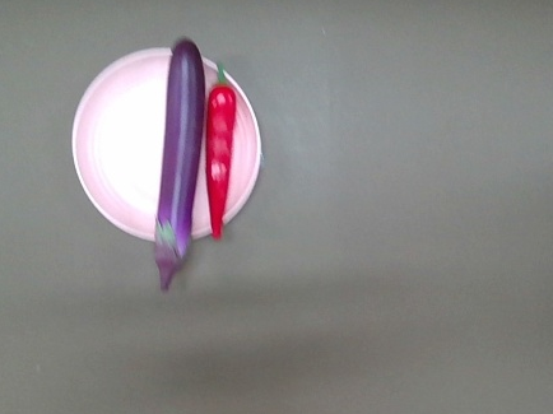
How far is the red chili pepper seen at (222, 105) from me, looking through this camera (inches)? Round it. 20 in
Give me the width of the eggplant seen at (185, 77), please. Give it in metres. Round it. 0.04 m
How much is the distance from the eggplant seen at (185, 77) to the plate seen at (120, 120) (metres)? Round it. 0.11 m
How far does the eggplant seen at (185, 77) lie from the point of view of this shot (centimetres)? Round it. 47 cm
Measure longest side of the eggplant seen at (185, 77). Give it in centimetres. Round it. 24 cm
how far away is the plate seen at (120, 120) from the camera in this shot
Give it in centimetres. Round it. 54 cm
